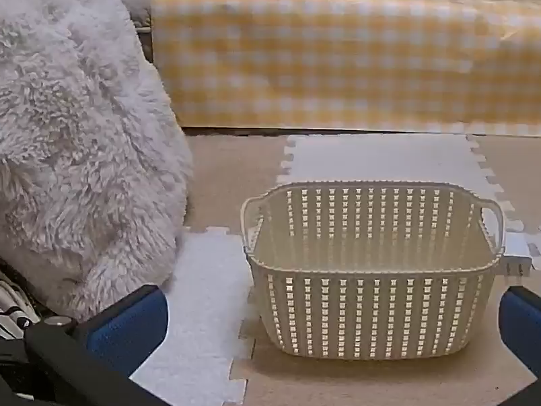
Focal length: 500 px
The basket at x=410, y=293 is roughly 17 centimeters across.
The basket at x=410, y=293 has a depth from the camera of 34 centimeters.
